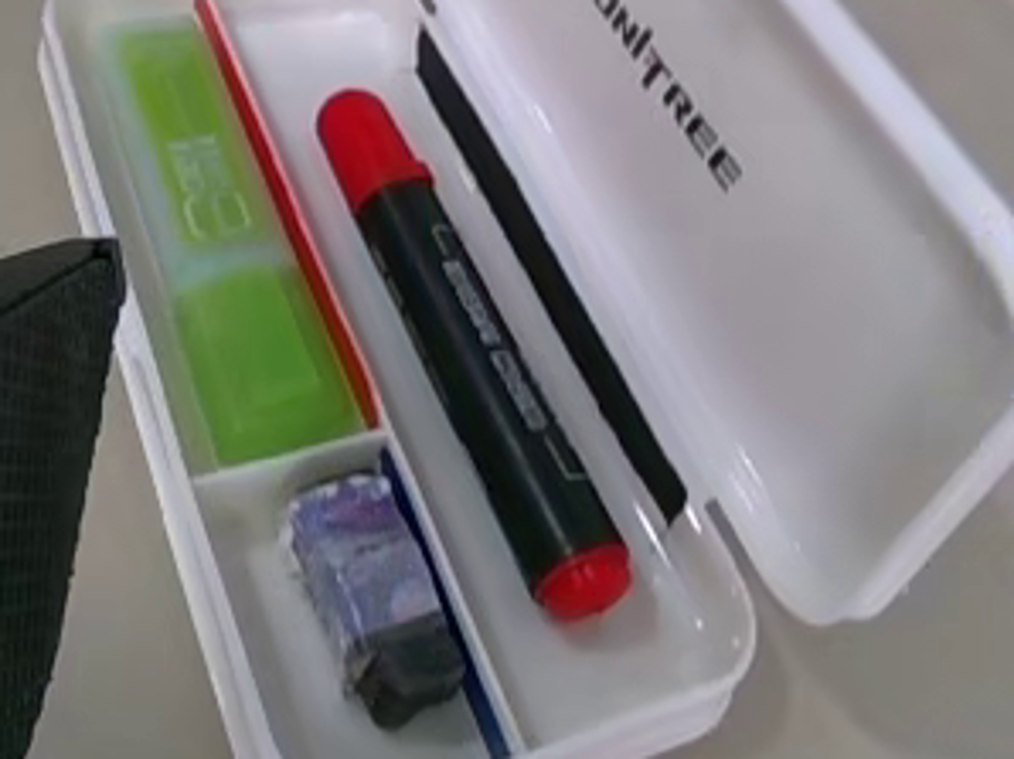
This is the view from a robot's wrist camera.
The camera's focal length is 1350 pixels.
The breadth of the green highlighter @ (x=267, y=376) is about 2.5cm.
